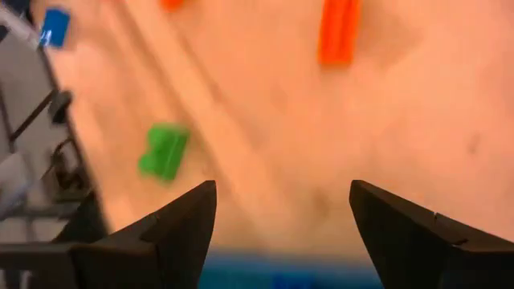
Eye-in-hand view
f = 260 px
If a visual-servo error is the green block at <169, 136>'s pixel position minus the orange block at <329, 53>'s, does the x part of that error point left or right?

left

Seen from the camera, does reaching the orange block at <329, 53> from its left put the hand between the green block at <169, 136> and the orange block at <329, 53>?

yes

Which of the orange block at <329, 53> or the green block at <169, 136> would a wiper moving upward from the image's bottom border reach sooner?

the green block

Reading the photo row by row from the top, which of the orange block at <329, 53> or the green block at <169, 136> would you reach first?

the orange block

